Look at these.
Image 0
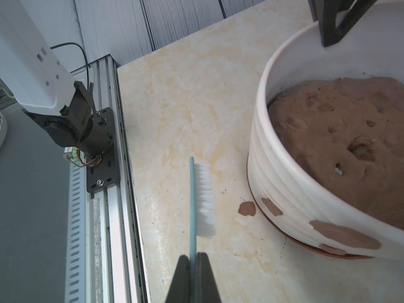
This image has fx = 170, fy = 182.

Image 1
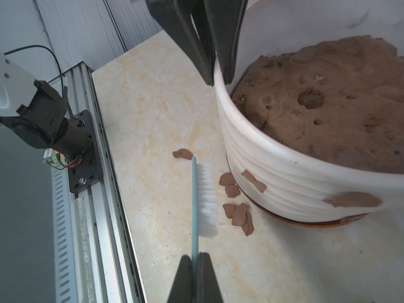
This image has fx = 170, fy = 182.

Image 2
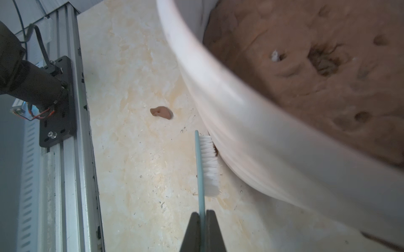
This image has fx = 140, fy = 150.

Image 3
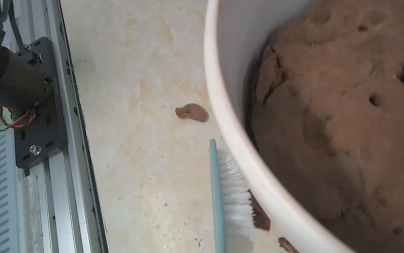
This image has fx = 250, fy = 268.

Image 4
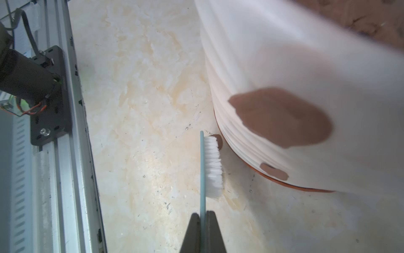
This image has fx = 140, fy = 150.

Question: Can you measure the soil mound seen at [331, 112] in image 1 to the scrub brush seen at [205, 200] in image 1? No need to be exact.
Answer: 5 in.

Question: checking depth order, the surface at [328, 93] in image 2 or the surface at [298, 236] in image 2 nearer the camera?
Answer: The surface at [328, 93] in image 2.

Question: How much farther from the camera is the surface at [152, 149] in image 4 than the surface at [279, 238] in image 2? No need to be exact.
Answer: 2 in.

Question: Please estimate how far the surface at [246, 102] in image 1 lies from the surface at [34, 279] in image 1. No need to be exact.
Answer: 17 in.

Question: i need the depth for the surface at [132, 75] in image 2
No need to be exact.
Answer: 11 in.

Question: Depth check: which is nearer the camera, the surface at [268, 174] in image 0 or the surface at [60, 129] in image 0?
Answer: The surface at [268, 174] in image 0.

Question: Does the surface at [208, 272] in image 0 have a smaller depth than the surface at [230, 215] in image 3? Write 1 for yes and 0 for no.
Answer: 1

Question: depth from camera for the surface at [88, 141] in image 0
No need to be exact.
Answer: 12 in.

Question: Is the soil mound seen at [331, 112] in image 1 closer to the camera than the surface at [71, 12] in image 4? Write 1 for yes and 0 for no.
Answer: 1

